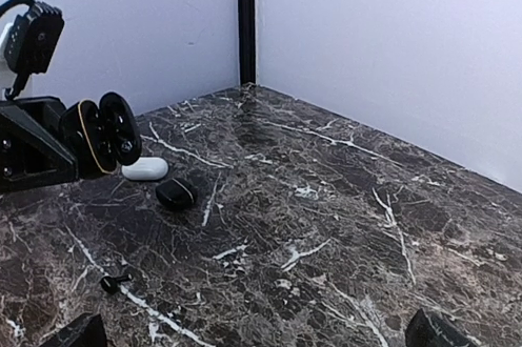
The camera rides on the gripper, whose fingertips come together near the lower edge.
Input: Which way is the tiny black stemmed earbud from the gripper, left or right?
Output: Left
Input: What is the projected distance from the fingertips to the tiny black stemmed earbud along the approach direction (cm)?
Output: Approximately 16.7 cm
